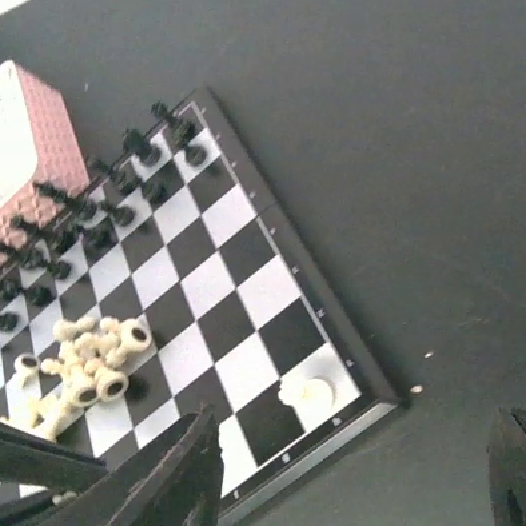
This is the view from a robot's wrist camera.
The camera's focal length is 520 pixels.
Whether the black-and-grey checkered board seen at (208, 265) is to the gripper's right.
no

How far forward must the end effector still travel before its fingertips come level with the black-and-grey checkered board in centimetres?
To be level with the black-and-grey checkered board, the gripper must still advance 21.2 cm.

